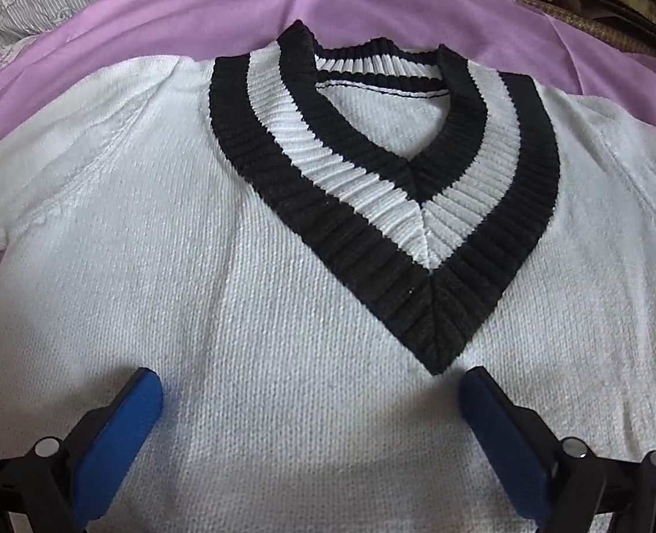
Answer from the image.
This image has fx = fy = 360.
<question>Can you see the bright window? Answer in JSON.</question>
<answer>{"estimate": false}</answer>
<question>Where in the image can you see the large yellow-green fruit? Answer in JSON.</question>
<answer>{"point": null}</answer>
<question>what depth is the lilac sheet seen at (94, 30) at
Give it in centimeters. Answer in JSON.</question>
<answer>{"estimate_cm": 24.5}</answer>
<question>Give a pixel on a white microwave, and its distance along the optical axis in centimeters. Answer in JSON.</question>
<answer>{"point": null, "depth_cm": null}</answer>
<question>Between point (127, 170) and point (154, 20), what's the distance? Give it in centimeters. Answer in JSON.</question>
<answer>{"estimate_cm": 21.6}</answer>
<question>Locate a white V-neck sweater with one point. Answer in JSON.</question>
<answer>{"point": [315, 357]}</answer>
